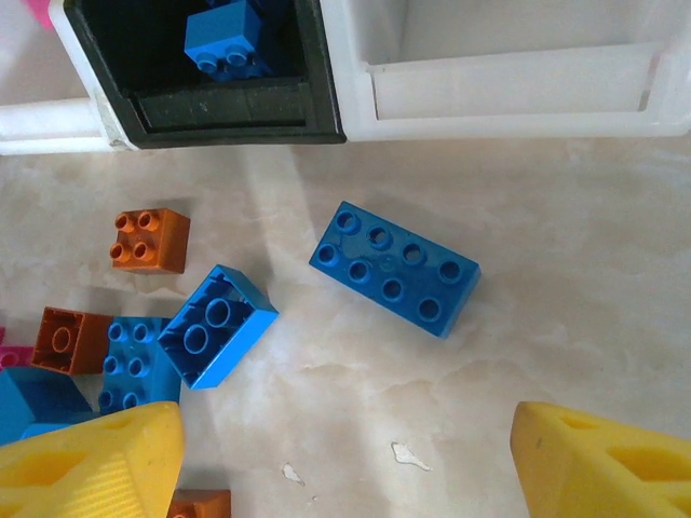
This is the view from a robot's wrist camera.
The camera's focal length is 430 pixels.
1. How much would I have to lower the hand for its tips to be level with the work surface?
I'd estimate 9 centimeters.
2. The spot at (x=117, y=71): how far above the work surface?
It's 6 centimeters up.
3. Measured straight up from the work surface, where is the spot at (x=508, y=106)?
Its height is 3 centimeters.
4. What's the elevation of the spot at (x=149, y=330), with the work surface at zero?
Its height is 2 centimeters.
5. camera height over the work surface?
The camera is at 18 centimeters.
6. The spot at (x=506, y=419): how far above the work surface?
Its height is 0 centimeters.
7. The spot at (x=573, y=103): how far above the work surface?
It's 3 centimeters up.
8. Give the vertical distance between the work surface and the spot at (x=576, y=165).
Its height is 0 centimeters.
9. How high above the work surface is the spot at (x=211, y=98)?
Its height is 4 centimeters.
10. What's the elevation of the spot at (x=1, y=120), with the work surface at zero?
It's 4 centimeters up.
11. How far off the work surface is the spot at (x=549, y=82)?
Its height is 4 centimeters.
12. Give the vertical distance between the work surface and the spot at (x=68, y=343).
Its height is 2 centimeters.
